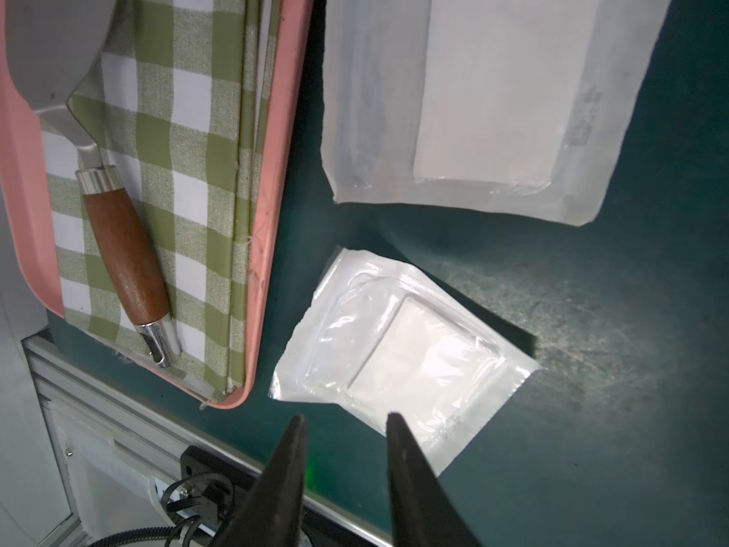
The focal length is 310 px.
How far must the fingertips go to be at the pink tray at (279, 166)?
I'd put it at 11.1 cm.
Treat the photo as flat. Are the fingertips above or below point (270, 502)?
The fingertips appear above point (270, 502) in the photo.
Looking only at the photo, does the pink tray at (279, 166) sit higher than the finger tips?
Yes.
